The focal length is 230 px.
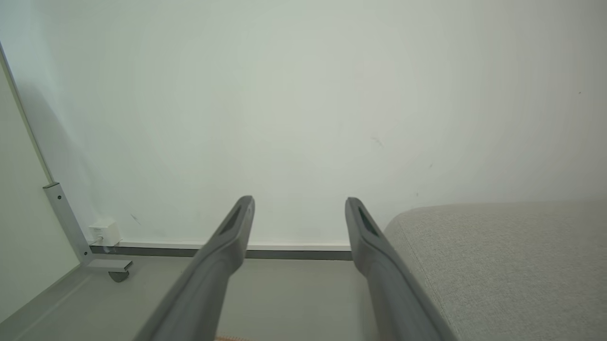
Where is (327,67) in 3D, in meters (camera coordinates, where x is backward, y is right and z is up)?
(-0.612, 0.069, 0.324)

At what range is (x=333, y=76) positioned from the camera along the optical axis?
61.8cm

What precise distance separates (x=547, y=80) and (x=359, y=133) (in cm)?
48.7

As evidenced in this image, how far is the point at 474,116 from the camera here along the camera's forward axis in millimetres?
610

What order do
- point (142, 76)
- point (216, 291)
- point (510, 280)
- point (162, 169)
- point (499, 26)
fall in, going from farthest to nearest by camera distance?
point (162, 169)
point (142, 76)
point (499, 26)
point (510, 280)
point (216, 291)

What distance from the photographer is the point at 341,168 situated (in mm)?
716

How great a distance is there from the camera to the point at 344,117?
2.157 ft

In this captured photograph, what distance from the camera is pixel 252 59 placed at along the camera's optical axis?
627 millimetres

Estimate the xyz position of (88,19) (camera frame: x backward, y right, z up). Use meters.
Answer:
(-0.628, -0.610, 0.490)

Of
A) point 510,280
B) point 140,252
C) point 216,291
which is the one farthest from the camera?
point 140,252

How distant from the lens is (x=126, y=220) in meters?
0.903

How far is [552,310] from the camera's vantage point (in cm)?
22.8

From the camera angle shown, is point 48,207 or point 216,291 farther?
point 48,207

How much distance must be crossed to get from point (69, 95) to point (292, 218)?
0.838 m

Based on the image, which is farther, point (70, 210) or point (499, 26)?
point (70, 210)

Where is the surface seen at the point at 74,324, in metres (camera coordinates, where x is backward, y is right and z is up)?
(-0.668, -0.689, -0.412)

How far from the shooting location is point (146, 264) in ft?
2.969

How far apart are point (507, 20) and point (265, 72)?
0.604 meters

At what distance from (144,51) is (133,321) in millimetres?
789

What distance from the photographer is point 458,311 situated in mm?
274

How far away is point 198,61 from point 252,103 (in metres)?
0.182

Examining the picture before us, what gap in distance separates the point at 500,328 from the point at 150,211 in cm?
101.1

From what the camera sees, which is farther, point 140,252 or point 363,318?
point 140,252
